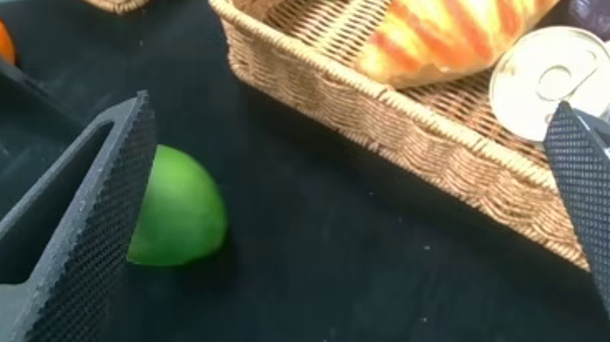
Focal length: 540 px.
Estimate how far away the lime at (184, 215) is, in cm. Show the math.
True span ≈ 5.7 cm
Endpoints: (171, 267), (199, 162)
Apparent span = √((199 − 171)² + (267 − 162)²) = 109 px
Depth = focal length × true span / apparent span = 540 × 5.7 / 109 = 28.2 cm
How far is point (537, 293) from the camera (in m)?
0.29
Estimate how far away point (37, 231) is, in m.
0.09
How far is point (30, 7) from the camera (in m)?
0.42
